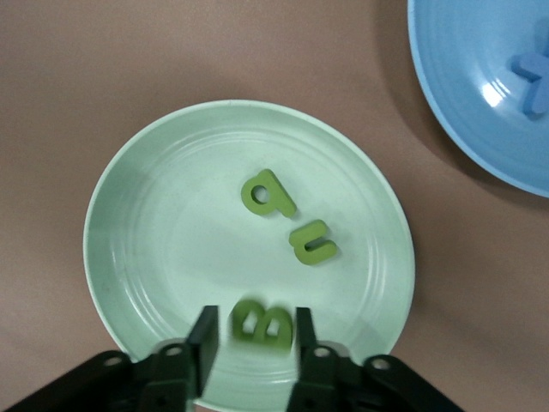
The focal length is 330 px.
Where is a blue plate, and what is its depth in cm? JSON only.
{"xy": [469, 43], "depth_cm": 17.2}
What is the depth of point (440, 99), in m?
0.17
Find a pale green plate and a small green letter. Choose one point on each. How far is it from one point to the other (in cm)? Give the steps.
Pale green plate: pixel (174, 244), depth ≈ 21.9 cm
Small green letter: pixel (279, 201), depth ≈ 19.8 cm
Offset across the image ≈ 7.4 cm
Depth offset = 21.9 - 19.8 = 2.1 cm
Total distance = √(offset across the image² + depth offset²) = √(7.4² + 2.1²) = 7.7 cm
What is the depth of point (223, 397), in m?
0.23
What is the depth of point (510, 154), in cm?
17.3
